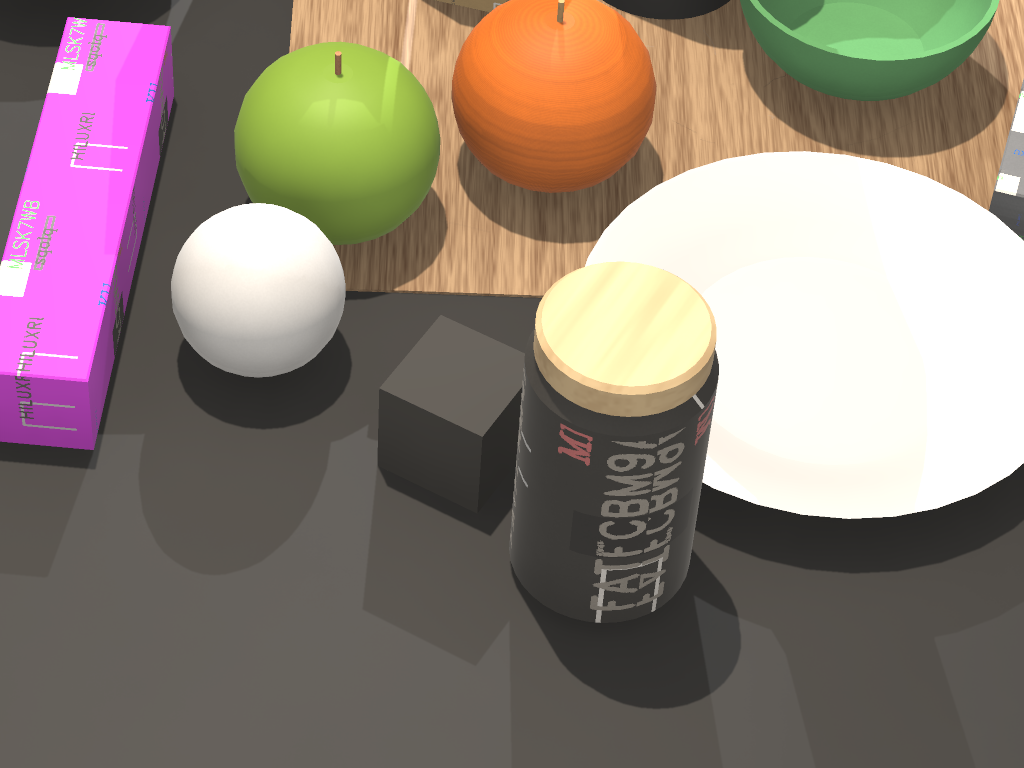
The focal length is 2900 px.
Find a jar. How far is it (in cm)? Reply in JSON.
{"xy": [612, 441], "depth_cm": 97.2}
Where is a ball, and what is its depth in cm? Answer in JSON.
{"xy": [258, 290], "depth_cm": 107.6}
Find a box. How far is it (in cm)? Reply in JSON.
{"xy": [80, 229], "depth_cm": 111.7}
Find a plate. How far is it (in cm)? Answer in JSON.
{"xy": [844, 329], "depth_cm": 115.0}
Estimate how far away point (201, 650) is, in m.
1.036
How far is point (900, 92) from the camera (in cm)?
121.7
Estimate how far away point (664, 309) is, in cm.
98.2
